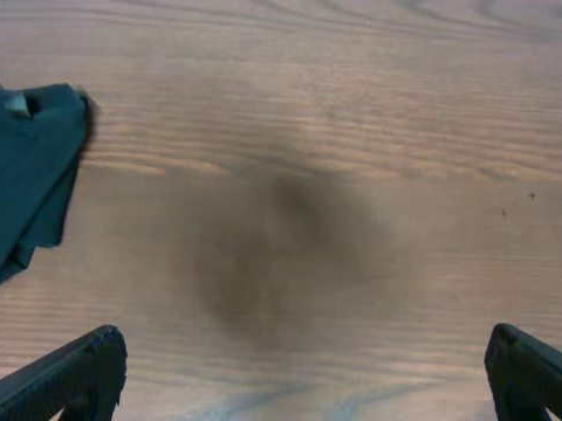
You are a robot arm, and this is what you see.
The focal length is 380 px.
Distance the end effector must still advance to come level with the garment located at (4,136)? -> Around 25.1cm to go.
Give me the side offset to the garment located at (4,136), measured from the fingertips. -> Best guess: 25.7cm to the left.
